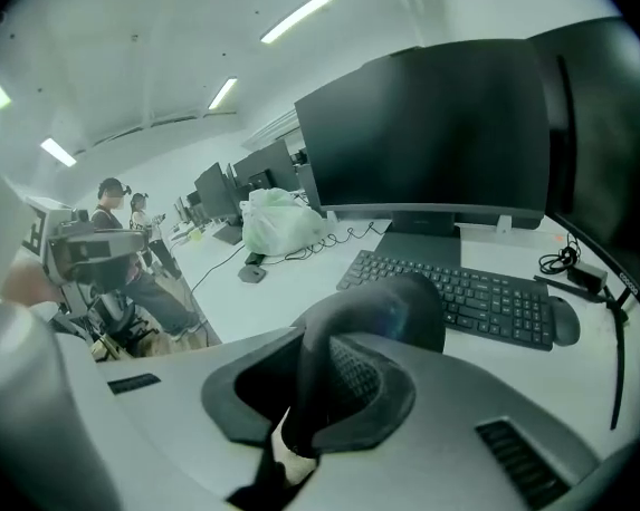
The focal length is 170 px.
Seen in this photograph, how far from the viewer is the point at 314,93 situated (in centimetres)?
30.4

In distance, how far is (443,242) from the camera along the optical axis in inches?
15.00

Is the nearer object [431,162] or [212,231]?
[431,162]

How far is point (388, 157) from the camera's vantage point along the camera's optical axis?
1.018ft

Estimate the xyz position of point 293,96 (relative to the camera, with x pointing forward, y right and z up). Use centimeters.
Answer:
(262.1, -54.7, 328.9)

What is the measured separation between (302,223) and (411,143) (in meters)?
0.385

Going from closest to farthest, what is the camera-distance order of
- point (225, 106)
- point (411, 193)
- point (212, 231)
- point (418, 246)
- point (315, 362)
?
1. point (315, 362)
2. point (411, 193)
3. point (418, 246)
4. point (212, 231)
5. point (225, 106)

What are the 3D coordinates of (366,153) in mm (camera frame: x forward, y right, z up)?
(331, 106, 227)

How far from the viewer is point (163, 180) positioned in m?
2.787

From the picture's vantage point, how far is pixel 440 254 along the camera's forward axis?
357 mm

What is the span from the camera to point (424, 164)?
275 mm

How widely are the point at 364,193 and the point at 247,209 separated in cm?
43.0

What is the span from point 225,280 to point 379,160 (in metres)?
0.623

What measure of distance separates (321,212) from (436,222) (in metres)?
0.451

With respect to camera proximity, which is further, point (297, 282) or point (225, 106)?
point (225, 106)

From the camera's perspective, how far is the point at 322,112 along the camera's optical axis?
32.6 cm

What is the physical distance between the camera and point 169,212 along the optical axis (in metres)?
3.024

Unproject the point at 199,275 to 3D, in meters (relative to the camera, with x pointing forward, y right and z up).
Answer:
(0.685, -0.559, -0.099)

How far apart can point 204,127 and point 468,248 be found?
17.954ft

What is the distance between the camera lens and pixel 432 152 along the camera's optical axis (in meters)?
0.252

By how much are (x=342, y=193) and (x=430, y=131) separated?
25.4cm

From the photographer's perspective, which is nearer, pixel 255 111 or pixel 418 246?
pixel 418 246

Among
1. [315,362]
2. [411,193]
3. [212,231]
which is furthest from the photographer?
[212,231]
